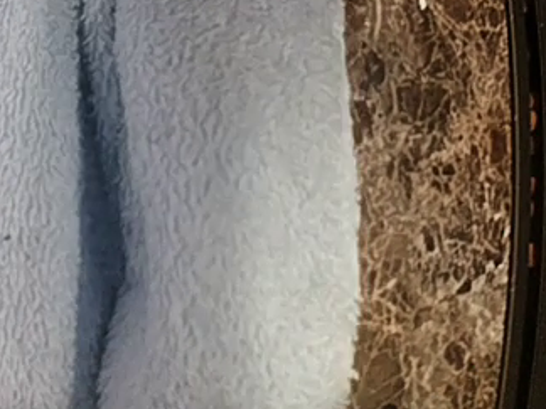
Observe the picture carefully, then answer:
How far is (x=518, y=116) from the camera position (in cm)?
19.2

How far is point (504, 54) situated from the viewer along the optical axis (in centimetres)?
19.1

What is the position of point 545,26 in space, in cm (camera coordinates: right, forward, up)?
(10.9, 20.3, 6.7)

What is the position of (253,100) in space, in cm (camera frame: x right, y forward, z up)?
(-0.3, 9.6, 1.7)

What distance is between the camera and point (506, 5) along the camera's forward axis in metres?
0.19

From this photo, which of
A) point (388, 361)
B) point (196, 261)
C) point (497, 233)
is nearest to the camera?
point (196, 261)

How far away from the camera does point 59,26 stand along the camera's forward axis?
11.2cm

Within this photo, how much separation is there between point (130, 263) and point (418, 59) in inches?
4.52

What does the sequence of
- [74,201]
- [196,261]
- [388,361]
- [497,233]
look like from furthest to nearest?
[497,233], [388,361], [74,201], [196,261]

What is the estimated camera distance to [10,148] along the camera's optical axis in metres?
0.11

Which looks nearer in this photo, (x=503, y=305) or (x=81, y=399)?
(x=81, y=399)

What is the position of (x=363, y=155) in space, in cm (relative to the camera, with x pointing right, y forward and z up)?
(2.5, 16.1, 1.3)

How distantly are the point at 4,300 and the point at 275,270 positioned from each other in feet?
0.18

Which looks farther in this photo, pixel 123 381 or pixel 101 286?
pixel 101 286

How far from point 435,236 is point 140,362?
0.354ft

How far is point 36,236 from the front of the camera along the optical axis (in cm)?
10.9

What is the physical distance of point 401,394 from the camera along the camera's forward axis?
0.17 m

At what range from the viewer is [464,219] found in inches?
7.02

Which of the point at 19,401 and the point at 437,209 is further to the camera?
the point at 437,209

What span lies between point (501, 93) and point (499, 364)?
0.306 ft

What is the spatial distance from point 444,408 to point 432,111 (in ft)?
0.31

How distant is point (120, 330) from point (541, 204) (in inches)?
6.28

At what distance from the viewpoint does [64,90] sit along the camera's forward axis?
112 mm
